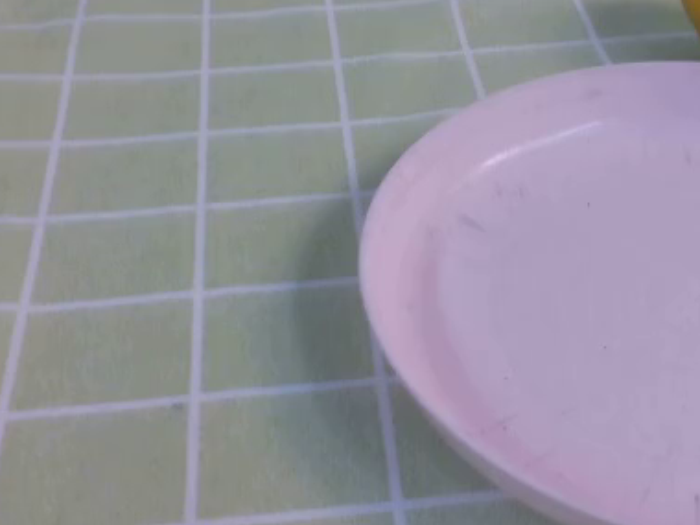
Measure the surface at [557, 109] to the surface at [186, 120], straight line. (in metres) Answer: around 0.127 m
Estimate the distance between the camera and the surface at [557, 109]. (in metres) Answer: around 0.355 m
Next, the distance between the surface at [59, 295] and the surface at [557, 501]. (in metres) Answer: around 0.160 m
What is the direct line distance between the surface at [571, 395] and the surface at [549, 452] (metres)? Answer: around 0.020 m
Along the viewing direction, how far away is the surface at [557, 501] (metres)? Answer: around 0.231 m
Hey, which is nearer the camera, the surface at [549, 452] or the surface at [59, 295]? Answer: the surface at [549, 452]
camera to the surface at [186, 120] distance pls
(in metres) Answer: around 0.387 m
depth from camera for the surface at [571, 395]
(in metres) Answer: around 0.277 m
